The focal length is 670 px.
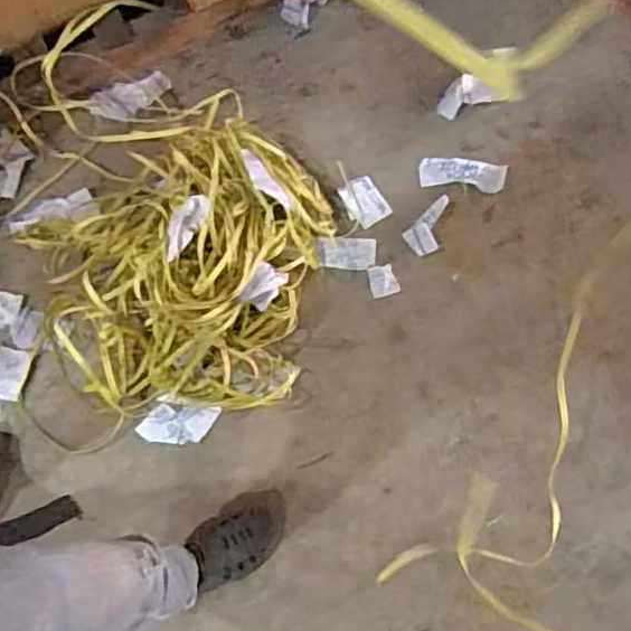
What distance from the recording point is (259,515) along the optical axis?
1.320m

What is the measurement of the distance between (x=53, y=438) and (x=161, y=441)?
22.8cm

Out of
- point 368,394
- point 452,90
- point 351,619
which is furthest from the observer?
point 452,90

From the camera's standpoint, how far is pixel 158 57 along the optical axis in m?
1.682

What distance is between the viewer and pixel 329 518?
4.311 feet

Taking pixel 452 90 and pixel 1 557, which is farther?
pixel 452 90

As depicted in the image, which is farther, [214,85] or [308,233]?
[214,85]

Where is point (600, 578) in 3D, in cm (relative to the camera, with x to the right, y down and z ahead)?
(54.8, 50.6, 123.0)

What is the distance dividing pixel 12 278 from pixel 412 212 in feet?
2.879

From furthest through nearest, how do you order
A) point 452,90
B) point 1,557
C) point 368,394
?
point 452,90 → point 368,394 → point 1,557

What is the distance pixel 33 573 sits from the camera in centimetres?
64.3

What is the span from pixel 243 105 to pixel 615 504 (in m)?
1.218

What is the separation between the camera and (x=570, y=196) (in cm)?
146.1

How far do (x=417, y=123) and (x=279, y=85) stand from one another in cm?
35.7

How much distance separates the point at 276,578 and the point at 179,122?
1.049 meters

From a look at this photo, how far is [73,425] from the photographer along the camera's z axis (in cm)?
143.3

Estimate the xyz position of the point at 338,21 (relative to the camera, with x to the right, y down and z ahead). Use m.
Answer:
(0.062, -0.739, 1.675)

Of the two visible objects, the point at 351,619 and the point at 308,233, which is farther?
the point at 308,233

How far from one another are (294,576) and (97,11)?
4.315 ft

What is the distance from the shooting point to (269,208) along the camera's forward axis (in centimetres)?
144.1

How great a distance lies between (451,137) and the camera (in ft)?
5.000

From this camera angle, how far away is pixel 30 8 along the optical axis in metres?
1.545

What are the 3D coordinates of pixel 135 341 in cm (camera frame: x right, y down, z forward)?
(-36.0, 5.3, 140.4)
